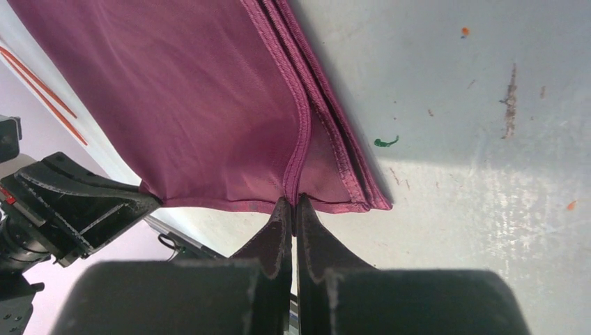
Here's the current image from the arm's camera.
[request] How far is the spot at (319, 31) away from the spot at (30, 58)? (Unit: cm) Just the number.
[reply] 47.9
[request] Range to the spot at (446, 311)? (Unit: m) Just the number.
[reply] 0.030
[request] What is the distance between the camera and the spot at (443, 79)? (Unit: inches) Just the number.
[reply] 3.6
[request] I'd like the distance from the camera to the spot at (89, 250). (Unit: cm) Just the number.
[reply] 29.1
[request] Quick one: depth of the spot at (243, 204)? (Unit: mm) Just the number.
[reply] 237
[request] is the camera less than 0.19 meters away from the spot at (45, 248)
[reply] no
